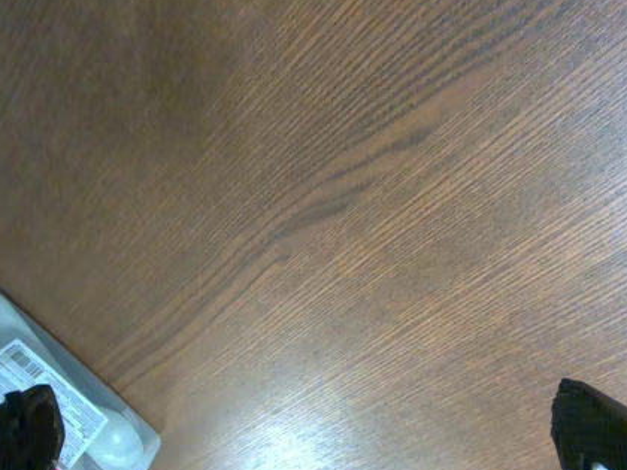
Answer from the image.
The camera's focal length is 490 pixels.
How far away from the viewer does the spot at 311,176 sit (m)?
About 0.247 metres
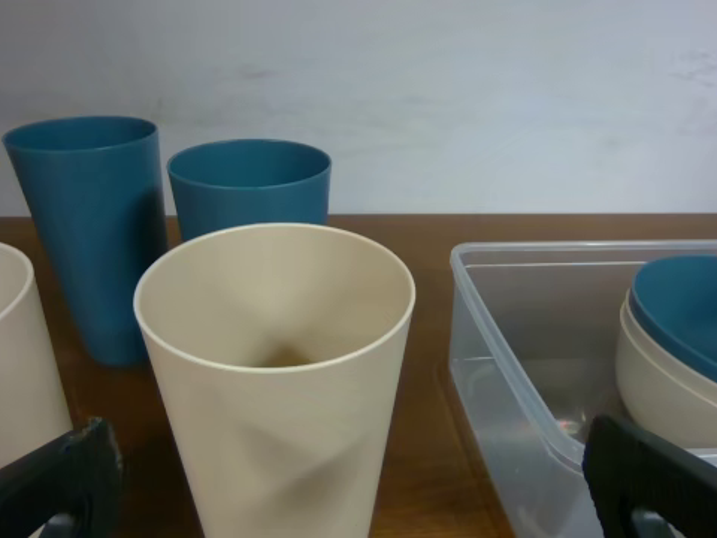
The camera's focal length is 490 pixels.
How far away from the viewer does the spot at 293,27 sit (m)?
About 0.539 metres
